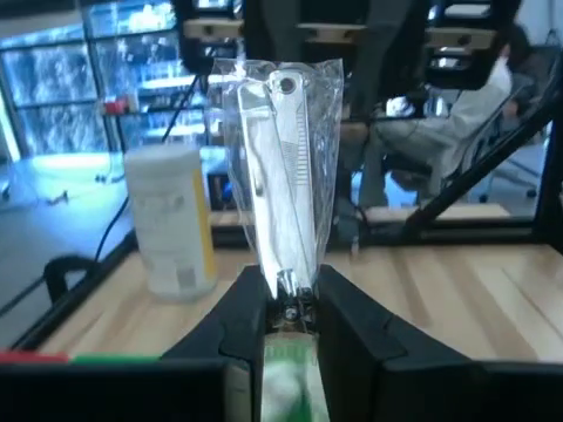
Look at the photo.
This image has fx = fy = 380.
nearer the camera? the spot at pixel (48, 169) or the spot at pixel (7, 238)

the spot at pixel (7, 238)

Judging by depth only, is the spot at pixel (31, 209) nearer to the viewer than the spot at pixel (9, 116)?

yes

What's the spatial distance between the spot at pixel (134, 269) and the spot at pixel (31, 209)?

12.9 feet

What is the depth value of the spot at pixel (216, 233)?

2.4 feet

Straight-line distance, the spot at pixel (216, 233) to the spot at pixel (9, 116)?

17.7 feet

